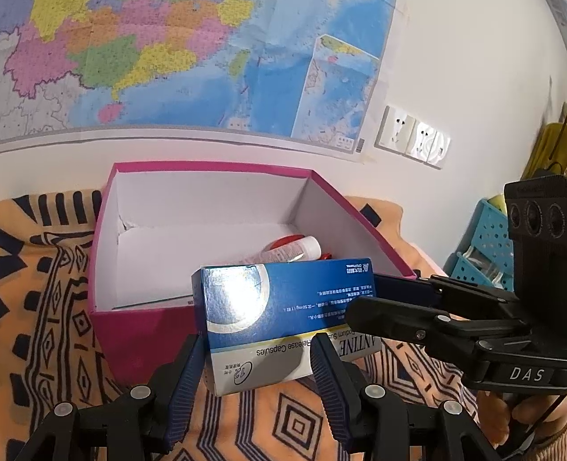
what is distance of the spot at (468, 139) to the camera
Give it in cm. Reply in plain English.
From the look of it, the spot at (468, 139) is 58.4 centimetres from the camera.
Distance to the spot at (259, 144) exceeds distance to the spot at (112, 178) by how much? Give it in cm. Reply in plain English.
Relative to the camera, the spot at (259, 144) is deeper than the spot at (112, 178) by 13.8 centimetres.
What is the depth value of the spot at (234, 137)? Give it in cm. Reply in plain English.
The range from the camera to the spot at (234, 137) is 39.0 centimetres.
Measured from the camera, is the spot at (131, 314) farther than the spot at (191, 242)?
nope
If you stretched a string from the spot at (141, 101) straight to the spot at (191, 242), how long would it be? Give it in cm. Reply in plain English.
Straight-line distance, the spot at (141, 101) to the spot at (191, 242): 21.3 centimetres.
What's the distance from my viewpoint to the spot at (141, 101)? Give it in cm. Reply in plain English.
The spot at (141, 101) sits 30.4 centimetres from the camera.
How far apart are the spot at (234, 137) and the spot at (112, 178) in real space, point to point? Give it in cm. Reply in plain English.
The real-world distance between the spot at (234, 137) and the spot at (112, 178) is approximately 18.7 centimetres.
